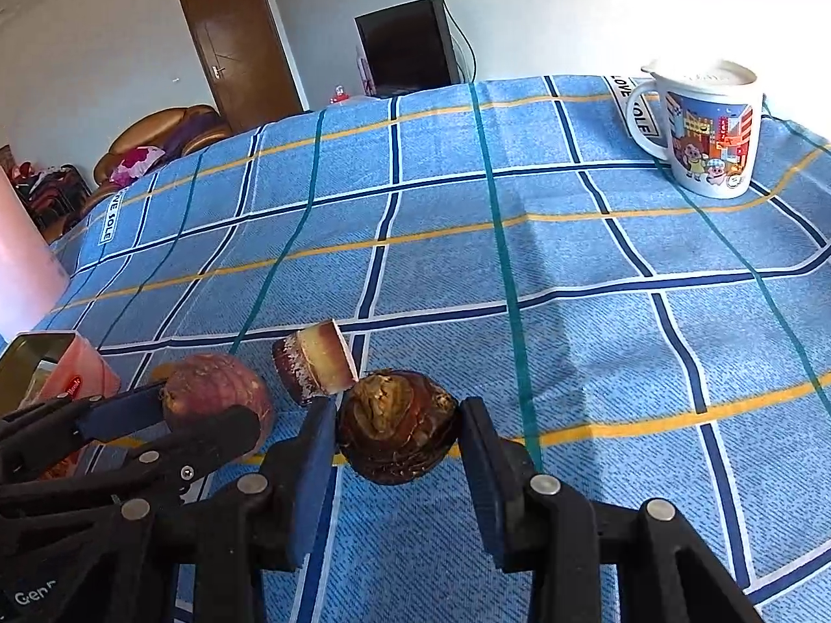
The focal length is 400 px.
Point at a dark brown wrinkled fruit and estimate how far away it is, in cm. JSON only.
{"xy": [398, 421], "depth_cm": 11.0}
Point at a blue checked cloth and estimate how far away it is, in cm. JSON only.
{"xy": [715, 357], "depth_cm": 13.6}
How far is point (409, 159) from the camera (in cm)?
33.2
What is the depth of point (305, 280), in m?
0.257
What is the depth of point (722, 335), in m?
0.143
